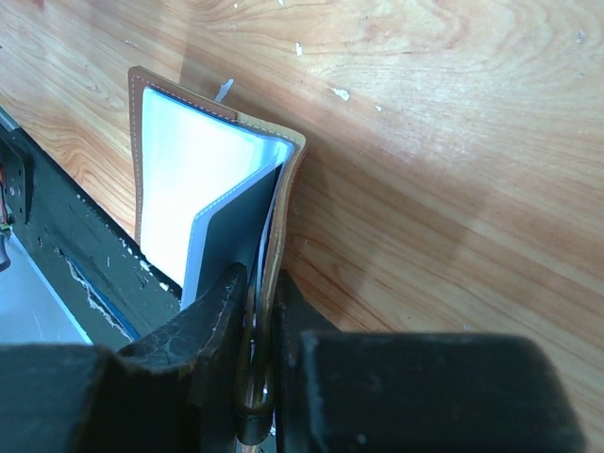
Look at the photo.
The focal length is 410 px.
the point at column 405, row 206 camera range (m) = 0.141
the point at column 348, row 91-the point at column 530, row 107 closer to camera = point at column 530, row 107
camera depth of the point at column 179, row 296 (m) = 0.242
